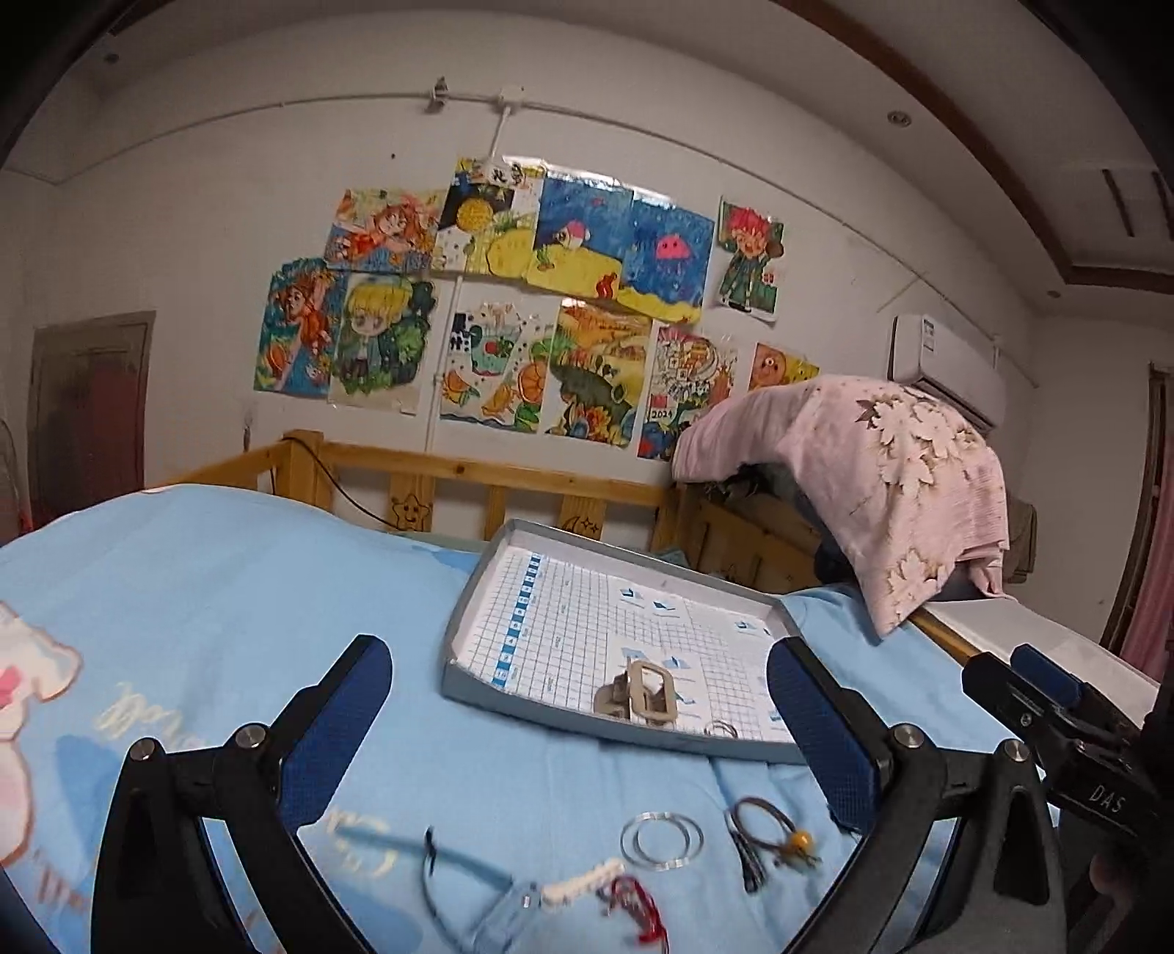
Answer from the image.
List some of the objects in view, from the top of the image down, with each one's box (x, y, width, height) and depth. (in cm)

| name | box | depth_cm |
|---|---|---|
| colorful drawing | [431, 158, 115, 121] | 98.2 |
| colorful drawing | [526, 170, 107, 129] | 104.5 |
| colorful drawing | [324, 189, 121, 84] | 93.3 |
| colorful drawing | [616, 195, 99, 128] | 110.1 |
| colorful drawing | [718, 200, 66, 124] | 116.1 |
| colorful drawing | [254, 258, 92, 140] | 95.2 |
| colorful drawing | [329, 275, 107, 138] | 101.9 |
| colorful drawing | [547, 299, 105, 148] | 114.6 |
| colorful drawing | [440, 303, 113, 130] | 110.6 |
| colorful drawing | [638, 327, 99, 134] | 120.5 |
| colorful drawing | [749, 343, 71, 47] | 124.6 |
| pink floral cloth | [673, 375, 336, 260] | 50.6 |
| brown hair tie | [730, 797, 90, 70] | 21.8 |

